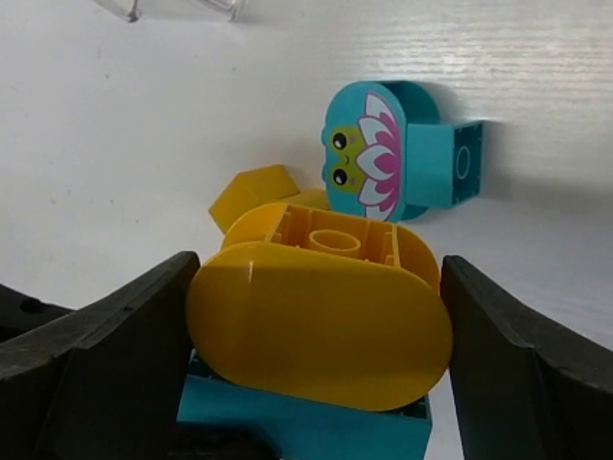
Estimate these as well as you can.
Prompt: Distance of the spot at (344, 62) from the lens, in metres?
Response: roughly 0.258m

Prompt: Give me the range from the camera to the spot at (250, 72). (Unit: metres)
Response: roughly 0.293m

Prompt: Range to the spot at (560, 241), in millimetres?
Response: roughly 216mm

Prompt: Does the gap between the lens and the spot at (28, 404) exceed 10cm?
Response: no

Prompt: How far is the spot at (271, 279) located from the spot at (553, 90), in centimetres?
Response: roughly 14.4cm

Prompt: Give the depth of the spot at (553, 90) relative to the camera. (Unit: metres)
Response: roughly 0.205m

